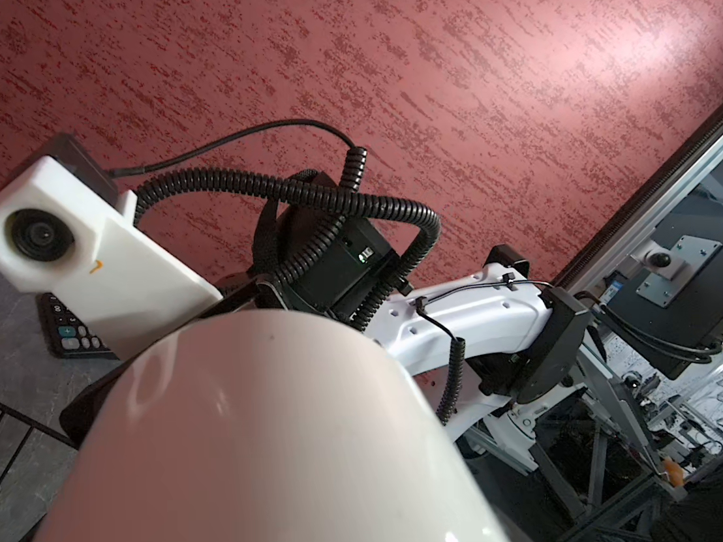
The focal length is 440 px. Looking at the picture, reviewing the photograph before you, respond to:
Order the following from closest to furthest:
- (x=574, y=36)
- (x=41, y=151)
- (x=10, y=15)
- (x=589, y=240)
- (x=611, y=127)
(x=41, y=151) < (x=10, y=15) < (x=574, y=36) < (x=611, y=127) < (x=589, y=240)

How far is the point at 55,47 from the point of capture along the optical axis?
1.885 ft

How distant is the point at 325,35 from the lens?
650 mm

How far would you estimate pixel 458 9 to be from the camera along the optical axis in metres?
0.677

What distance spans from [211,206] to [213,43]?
22.8 centimetres

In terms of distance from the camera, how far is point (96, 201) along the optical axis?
135 mm

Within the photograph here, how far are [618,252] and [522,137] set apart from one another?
25.1cm

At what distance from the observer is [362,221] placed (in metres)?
0.225

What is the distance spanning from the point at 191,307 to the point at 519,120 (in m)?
0.695

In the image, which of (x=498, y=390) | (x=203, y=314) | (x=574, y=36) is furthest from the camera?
(x=574, y=36)

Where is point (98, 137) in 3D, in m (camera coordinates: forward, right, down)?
(0.628, -0.415, -0.197)

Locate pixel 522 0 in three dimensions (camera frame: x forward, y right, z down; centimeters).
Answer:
(69.0, 21.3, -35.4)

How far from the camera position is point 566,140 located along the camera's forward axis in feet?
2.551

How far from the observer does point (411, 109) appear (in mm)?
712

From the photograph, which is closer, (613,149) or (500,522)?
(500,522)

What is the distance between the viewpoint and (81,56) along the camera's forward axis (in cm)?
58.6

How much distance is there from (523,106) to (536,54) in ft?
0.220

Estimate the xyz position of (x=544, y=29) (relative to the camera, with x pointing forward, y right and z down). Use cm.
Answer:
(71.1, 24.9, -32.2)

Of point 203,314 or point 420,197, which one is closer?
point 203,314

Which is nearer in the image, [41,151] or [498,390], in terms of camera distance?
[41,151]

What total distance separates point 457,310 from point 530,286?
96mm

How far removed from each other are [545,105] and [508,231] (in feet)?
0.617

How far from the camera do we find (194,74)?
629mm
